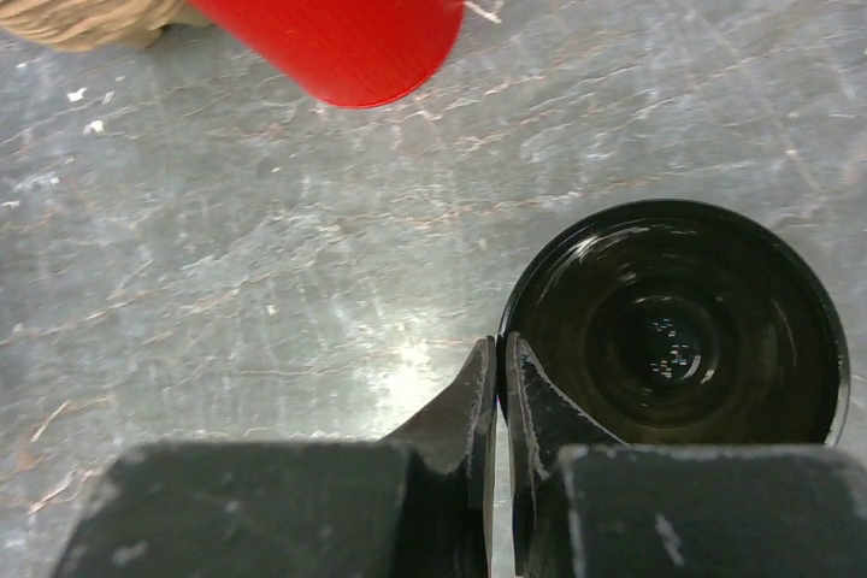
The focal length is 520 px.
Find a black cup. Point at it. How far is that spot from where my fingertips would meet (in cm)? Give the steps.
Where the fingertips would meet: at (502, 349), depth ~ 15.0 cm
Black cup: at (671, 312), depth ~ 18.4 cm
Forward = object depth - fingertip depth = 18.4 - 15.0 = 3.4 cm
Right of the fingertips ~ 5.9 cm
Down from the fingertips ~ -0.9 cm
Total distance = sqrt(forward**2 + right**2 + down**2) = sqrt(3.4**2 + 5.9**2 + (-0.9)**2) = 6.9 cm
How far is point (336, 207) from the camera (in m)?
0.269
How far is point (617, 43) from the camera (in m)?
0.244
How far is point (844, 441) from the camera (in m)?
0.218
